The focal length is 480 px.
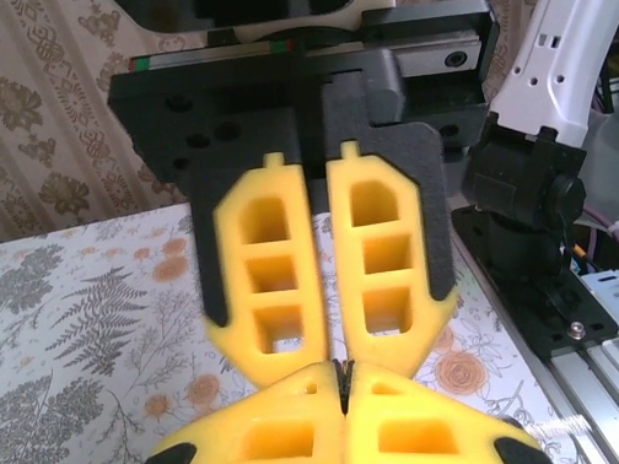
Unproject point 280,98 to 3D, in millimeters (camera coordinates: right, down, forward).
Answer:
(-7, -33, 117)

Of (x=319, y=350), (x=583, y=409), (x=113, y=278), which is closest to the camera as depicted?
(x=319, y=350)

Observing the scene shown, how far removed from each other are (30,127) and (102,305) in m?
0.276

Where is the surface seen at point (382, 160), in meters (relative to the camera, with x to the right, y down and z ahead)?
(0.017, -0.016, 0.107)

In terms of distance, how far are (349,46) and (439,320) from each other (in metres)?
0.071

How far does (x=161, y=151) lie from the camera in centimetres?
13.0

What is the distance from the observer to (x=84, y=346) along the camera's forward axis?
18.71 inches

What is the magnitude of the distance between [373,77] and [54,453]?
1.345 feet

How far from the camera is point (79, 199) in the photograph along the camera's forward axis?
69.6 cm

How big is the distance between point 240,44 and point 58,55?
56.3cm

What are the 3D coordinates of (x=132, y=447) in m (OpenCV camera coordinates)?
(-0.136, 0.166, 0.380)

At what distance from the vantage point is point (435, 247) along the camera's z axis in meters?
0.104

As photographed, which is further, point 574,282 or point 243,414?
point 574,282

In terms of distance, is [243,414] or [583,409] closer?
[243,414]

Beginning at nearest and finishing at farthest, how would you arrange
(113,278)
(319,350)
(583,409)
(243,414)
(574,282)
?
(243,414)
(319,350)
(583,409)
(574,282)
(113,278)

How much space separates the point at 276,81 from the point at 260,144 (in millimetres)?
16

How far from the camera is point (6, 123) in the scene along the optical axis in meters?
0.619

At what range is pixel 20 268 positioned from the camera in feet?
1.975

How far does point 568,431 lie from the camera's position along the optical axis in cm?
32.4

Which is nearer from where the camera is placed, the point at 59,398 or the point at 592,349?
the point at 592,349

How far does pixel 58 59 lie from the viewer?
579mm

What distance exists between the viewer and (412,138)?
4.21 inches

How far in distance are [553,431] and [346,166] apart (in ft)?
1.023
